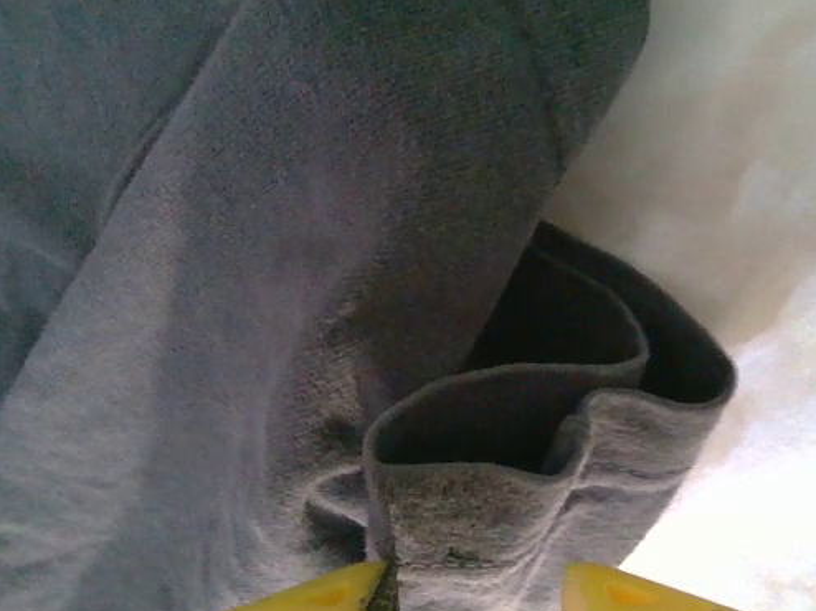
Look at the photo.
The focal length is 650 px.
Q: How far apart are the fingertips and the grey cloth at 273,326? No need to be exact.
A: 7 centimeters
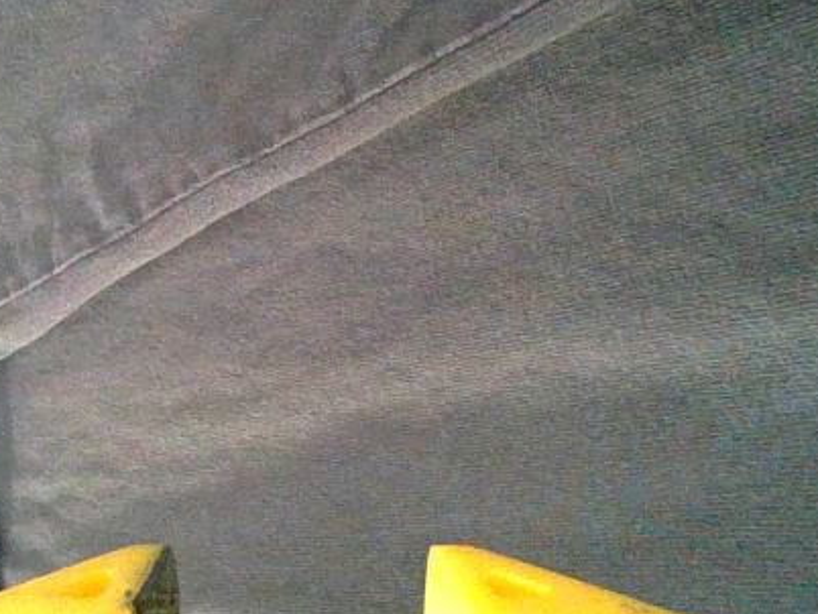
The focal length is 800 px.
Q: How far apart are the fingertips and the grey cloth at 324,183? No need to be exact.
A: 10 centimeters
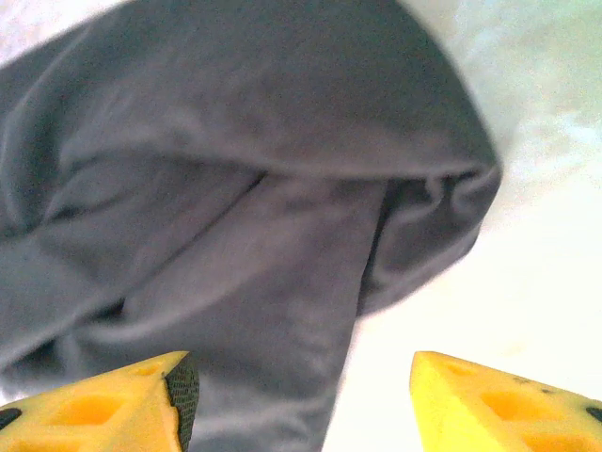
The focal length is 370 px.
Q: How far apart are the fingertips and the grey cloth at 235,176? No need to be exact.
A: 12 centimeters
